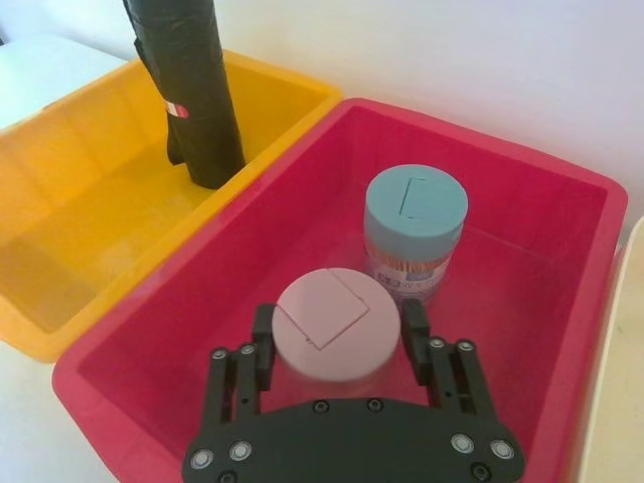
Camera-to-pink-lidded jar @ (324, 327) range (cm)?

15.4

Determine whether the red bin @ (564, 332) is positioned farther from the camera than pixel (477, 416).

yes

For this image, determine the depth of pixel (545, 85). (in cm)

24.0

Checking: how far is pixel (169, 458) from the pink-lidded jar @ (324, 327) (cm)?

7.1

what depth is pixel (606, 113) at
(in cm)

23.2

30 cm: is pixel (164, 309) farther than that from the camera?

no

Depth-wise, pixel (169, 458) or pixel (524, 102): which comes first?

pixel (169, 458)

